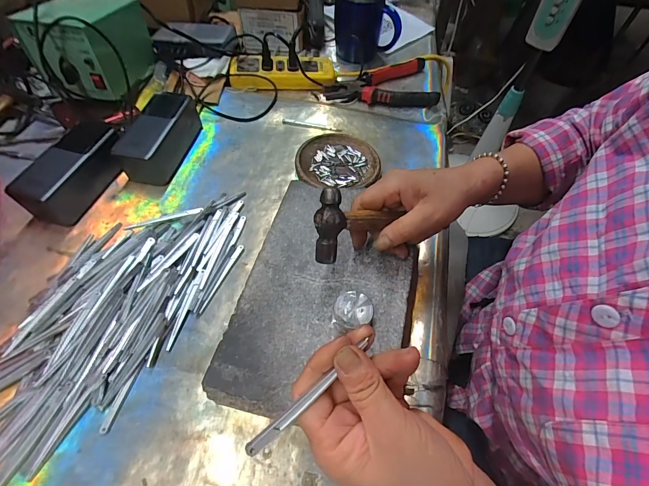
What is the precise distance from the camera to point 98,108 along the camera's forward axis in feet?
1.587

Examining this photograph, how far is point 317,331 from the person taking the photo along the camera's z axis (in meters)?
0.296

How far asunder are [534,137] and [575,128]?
4.4cm

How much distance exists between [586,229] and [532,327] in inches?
3.36

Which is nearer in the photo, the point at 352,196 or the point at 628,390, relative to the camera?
the point at 628,390

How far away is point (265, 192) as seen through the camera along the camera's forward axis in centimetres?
45.3

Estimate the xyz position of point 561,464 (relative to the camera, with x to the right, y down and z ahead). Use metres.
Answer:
(0.149, 0.139, 0.198)

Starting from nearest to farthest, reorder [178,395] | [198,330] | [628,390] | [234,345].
1. [628,390]
2. [234,345]
3. [178,395]
4. [198,330]

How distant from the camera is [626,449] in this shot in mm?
168

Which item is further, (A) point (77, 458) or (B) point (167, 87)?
(B) point (167, 87)

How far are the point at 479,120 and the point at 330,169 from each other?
98.6 cm

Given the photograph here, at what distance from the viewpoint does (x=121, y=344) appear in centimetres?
33.2

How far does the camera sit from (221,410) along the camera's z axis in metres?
0.313

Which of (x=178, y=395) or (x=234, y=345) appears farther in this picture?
(x=178, y=395)

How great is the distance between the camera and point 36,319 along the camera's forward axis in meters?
0.351

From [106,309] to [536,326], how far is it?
0.385 metres

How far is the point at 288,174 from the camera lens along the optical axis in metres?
0.468

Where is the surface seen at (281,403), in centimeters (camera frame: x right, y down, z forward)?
(-3.3, 12.7, 26.5)

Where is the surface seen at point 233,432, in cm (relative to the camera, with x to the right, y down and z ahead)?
(-8.1, 17.2, 30.5)

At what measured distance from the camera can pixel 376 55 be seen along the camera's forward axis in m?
0.635

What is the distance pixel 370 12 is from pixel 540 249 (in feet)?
1.819

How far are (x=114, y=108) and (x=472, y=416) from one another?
61.7cm

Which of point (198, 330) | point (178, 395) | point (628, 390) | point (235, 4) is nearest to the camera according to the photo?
point (628, 390)
